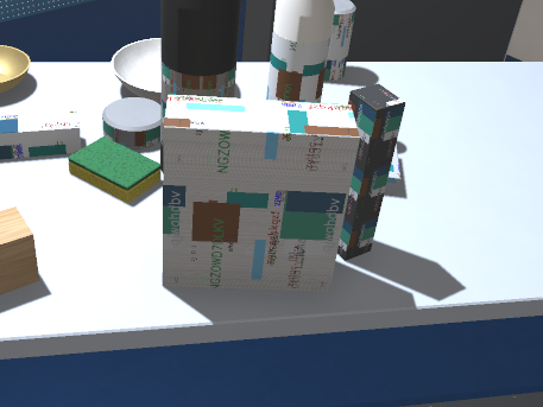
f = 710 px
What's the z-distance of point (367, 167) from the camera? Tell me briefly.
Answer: Around 72.6 cm.
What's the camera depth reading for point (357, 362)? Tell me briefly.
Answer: Looks like 187.7 cm.
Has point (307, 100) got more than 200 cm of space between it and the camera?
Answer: no
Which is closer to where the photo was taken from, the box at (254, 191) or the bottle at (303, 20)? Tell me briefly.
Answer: The box, I think.
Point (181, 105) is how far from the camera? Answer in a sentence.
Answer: It's about 65.6 cm away.
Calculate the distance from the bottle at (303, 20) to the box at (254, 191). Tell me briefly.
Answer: Approximately 30.2 cm.
